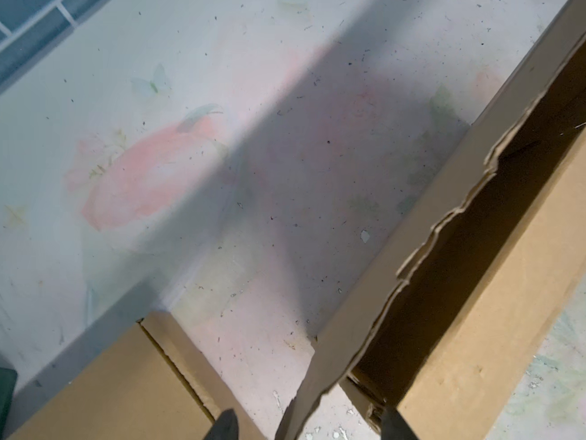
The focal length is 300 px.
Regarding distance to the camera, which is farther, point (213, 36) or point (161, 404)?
point (213, 36)

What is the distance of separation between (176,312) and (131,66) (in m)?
0.272

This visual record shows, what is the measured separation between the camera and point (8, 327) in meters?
0.307

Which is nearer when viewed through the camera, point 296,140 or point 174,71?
point 296,140

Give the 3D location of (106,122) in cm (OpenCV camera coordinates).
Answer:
(-20.9, -10.1, 35.8)

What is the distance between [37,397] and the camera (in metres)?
0.289

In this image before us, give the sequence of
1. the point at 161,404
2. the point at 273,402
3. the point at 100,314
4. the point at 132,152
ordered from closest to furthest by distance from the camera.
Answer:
the point at 161,404 < the point at 273,402 < the point at 100,314 < the point at 132,152

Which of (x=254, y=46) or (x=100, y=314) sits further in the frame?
(x=254, y=46)

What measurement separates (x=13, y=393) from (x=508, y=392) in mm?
412

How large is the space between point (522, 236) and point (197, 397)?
249 mm

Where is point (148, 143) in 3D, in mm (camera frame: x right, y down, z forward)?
(-160, -77, 350)

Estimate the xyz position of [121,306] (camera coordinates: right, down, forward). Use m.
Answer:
(-0.174, 0.083, 0.308)

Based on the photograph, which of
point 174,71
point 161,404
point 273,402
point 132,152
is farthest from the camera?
point 174,71

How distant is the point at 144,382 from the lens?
239mm

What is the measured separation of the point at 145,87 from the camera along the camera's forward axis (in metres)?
0.367

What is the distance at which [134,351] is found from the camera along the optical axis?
24.5cm

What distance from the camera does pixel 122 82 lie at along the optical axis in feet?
1.214

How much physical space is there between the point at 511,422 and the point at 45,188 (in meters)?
0.530

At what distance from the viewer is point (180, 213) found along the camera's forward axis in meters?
0.329

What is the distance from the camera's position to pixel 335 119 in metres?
0.350

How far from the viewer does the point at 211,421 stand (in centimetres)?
23.1

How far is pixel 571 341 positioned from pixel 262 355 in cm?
31.4

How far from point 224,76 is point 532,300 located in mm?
357
